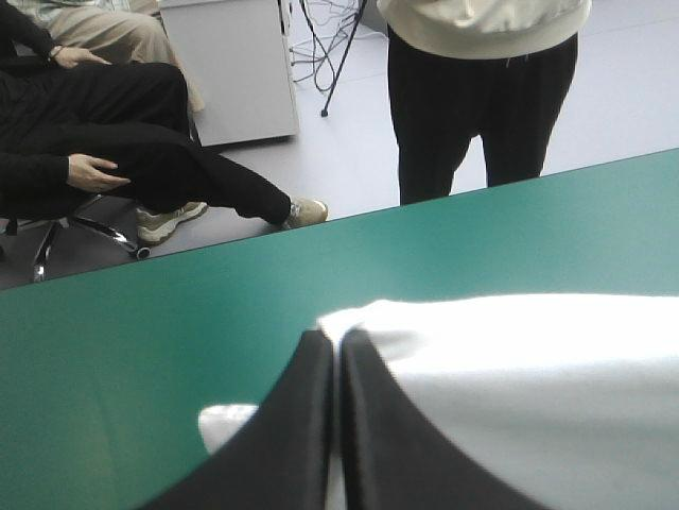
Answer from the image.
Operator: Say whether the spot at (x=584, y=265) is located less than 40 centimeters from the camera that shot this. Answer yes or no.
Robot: No.
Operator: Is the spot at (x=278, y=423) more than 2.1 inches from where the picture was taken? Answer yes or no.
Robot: Yes.
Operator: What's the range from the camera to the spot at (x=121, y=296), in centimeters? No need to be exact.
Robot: It's 62 centimeters away.
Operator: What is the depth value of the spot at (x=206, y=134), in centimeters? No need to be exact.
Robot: It's about 196 centimeters away.
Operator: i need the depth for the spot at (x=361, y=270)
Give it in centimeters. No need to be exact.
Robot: Roughly 61 centimeters from the viewpoint.
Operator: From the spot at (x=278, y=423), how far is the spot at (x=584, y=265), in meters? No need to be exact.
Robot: Approximately 0.58 meters.
